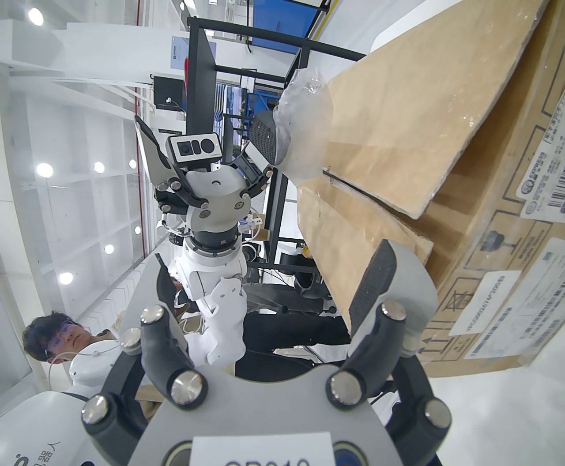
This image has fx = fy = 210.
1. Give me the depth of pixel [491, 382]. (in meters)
I'd estimate 0.194 meters.
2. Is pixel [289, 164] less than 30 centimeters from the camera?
yes
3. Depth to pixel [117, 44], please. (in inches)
Estimated at 113.8 inches.
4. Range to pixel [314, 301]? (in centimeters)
158.0 centimeters or so.
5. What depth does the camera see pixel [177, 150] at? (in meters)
Depth: 0.259 meters.
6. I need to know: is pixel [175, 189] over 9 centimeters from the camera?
yes
